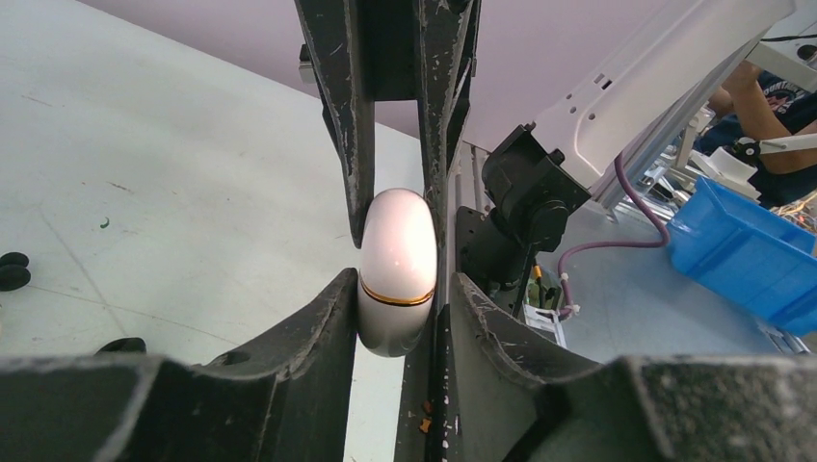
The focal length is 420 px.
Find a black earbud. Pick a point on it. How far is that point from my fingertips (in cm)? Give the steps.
Where the fingertips would meet: pixel (404, 281), depth ≈ 14.9 cm
Black earbud: pixel (15, 276), depth ≈ 25.1 cm
Ahead = object depth - fingertip depth = 25.1 - 14.9 = 10.2 cm
Right of the fingertips ≈ -23.9 cm
Down from the fingertips ≈ 1.0 cm
Total distance = √(ahead² + right² + down²) = √(10.2² + (-23.9)² + 1.0²) = 26.0 cm
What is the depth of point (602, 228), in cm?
65.3
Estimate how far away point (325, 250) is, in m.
0.384
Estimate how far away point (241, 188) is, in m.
0.403
